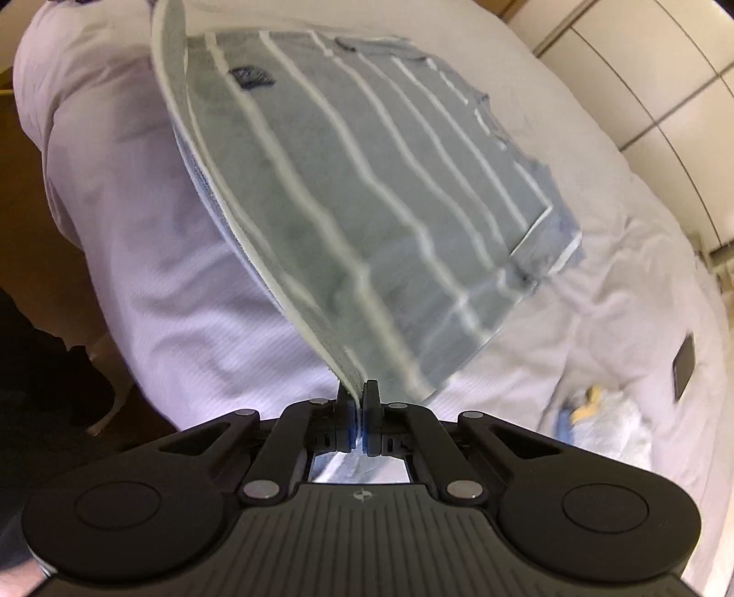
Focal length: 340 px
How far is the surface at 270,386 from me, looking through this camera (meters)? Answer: approximately 0.208 meters
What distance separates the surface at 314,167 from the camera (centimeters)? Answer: approximately 26.5 centimeters
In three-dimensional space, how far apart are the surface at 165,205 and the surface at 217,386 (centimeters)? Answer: approximately 13.4 centimeters
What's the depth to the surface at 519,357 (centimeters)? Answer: approximately 31.6 centimeters
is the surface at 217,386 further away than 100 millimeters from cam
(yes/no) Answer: yes
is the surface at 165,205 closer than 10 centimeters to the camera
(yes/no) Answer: no
